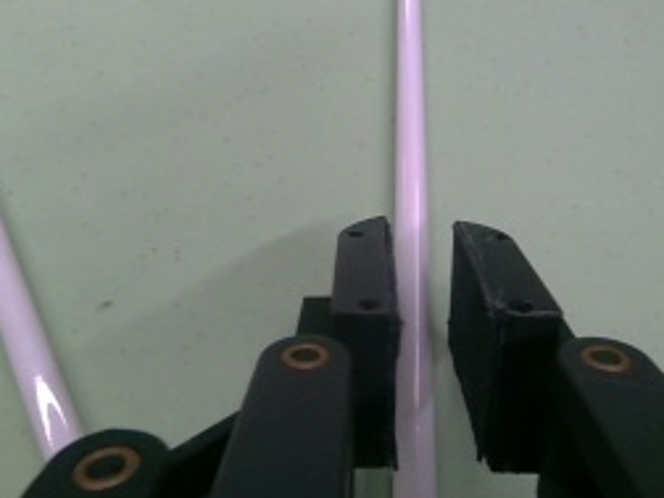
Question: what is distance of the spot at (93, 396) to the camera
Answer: 101 mm.

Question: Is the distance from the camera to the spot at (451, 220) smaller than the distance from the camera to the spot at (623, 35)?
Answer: Yes.

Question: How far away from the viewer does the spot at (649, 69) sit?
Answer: 147 mm.

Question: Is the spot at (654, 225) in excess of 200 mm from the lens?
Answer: No.

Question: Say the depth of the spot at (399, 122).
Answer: 130 mm.

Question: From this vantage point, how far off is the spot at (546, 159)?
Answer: 131 mm.

